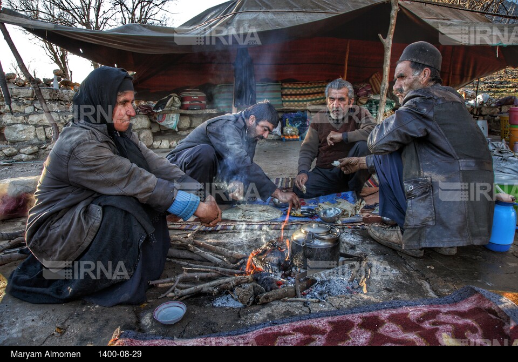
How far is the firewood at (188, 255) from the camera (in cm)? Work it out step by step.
Endpoints: (167, 255), (205, 260)
Actual size ≈ 34.7 cm
Apparent size = sqrt((205 - 167)^2 + (260 - 255)^2) = 38 px
Focal length ≈ 290 px
Distance from the camera = focal length * actual size / apparent size = 290 * 34.7 / 38 = 264.8 cm
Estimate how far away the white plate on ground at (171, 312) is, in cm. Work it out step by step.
Endpoints: (153, 312), (186, 312)
Actual size ≈ 20.8 cm
Apparent size = 186 - 153 = 33 px
Distance from the camera = focal length * actual size / apparent size = 290 * 20.8 / 33 = 182.8 cm
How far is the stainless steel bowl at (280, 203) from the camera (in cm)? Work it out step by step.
Endpoints: (271, 200), (288, 207)
Actual size ≈ 25.8 cm
Apparent size = sqrt((288 - 271)^2 + (207 - 200)^2) = 18 px
Distance from the camera = focal length * actual size / apparent size = 290 * 25.8 / 18 = 415.7 cm
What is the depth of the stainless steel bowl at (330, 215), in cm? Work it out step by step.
Endpoints: (318, 214), (341, 213)
Actual size ≈ 28.0 cm
Apparent size = sqrt((341 - 318)^2 + (214 - 213)^2) = 23 px
Distance from the camera = focal length * actual size / apparent size = 290 * 28.0 / 23 = 353.0 cm
